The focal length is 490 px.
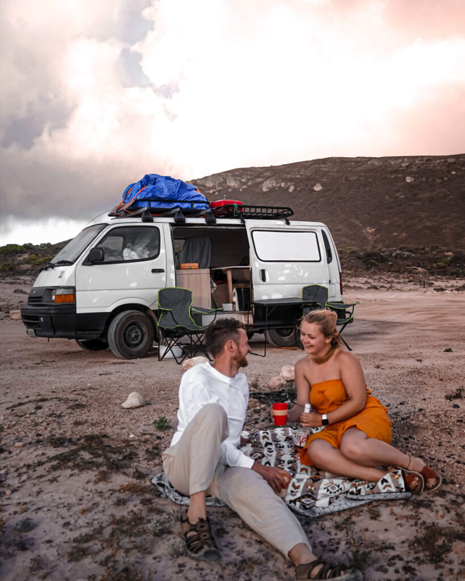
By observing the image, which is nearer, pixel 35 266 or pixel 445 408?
pixel 445 408

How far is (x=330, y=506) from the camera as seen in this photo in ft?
8.53

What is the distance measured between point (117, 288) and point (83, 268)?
553 millimetres

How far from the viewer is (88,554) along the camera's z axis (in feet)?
7.10

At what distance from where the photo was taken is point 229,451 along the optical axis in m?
2.58

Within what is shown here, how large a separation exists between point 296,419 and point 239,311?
4.85 m

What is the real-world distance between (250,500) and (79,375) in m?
4.10

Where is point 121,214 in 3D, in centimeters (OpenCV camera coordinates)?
(-171, -118, 762)

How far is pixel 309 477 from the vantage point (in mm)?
2844

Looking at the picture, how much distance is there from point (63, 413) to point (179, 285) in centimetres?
378

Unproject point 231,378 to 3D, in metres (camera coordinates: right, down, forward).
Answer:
(0.00, 0.49, 2.74)

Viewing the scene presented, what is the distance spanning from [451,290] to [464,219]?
3225 centimetres

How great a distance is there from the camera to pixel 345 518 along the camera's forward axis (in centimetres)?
252

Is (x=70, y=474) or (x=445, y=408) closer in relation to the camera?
(x=70, y=474)

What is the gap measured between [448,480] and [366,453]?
0.58m

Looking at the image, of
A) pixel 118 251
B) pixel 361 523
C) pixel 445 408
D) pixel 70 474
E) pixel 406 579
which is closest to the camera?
pixel 406 579

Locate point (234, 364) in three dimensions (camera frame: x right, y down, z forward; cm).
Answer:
(1, 41, 274)

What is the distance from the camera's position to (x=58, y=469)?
3.01 m

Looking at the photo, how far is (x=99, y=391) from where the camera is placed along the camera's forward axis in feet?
16.5

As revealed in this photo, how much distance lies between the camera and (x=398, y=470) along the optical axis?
2.71 m

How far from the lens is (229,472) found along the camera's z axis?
254 centimetres

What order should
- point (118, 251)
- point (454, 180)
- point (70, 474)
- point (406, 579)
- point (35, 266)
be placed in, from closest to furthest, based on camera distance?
point (406, 579), point (70, 474), point (118, 251), point (35, 266), point (454, 180)
